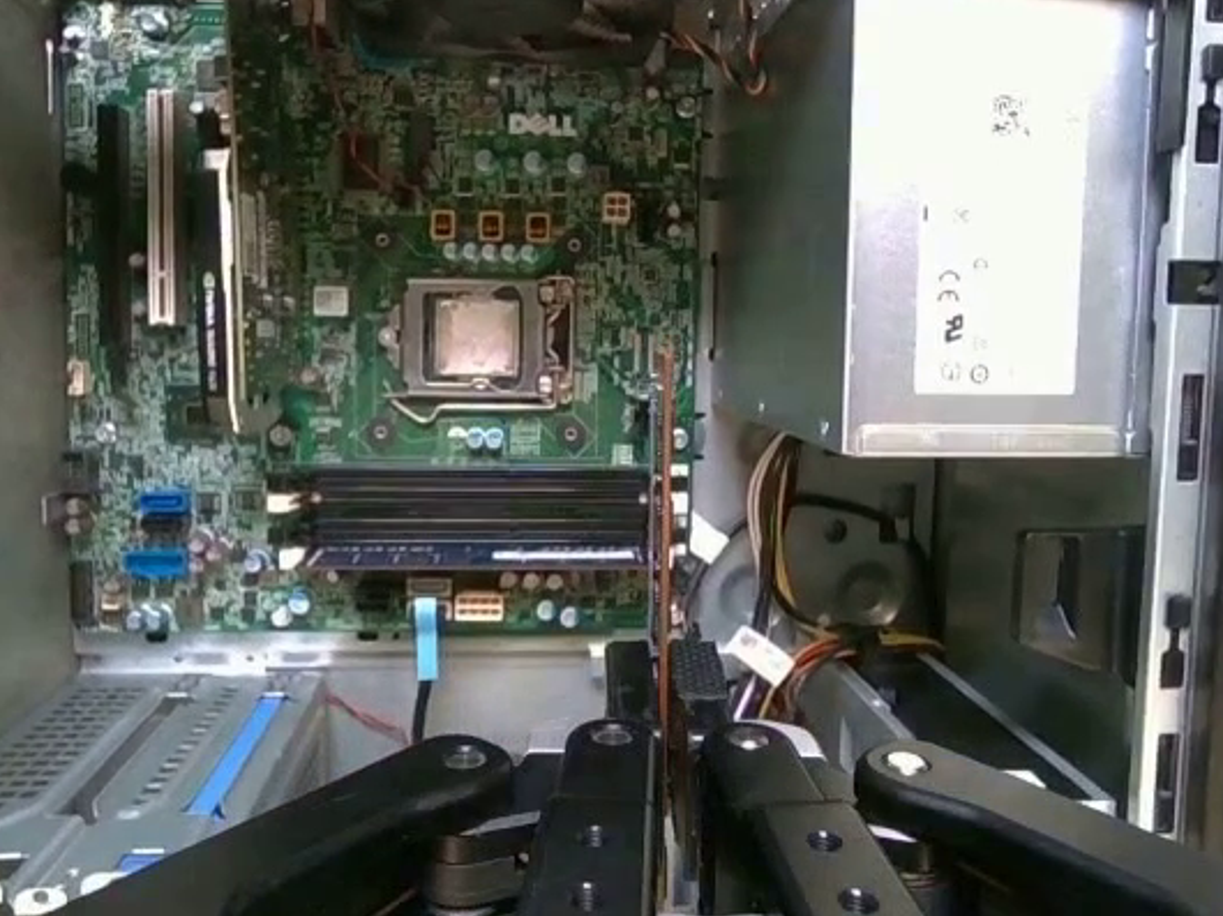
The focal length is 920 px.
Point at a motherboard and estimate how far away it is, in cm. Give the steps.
Location: (381, 294)
Endpoints: (67, 295), (697, 301)
Size in the image = √((697 - 67)² + (301 - 295)²) = 630 px
Actual size ≈ 24.4 cm
Distance = focal length × actual size / size in the image = 920 × 24.4 / 630 = 35.6 cm
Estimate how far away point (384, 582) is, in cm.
36.3
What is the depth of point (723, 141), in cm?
36.7
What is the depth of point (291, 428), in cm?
35.7
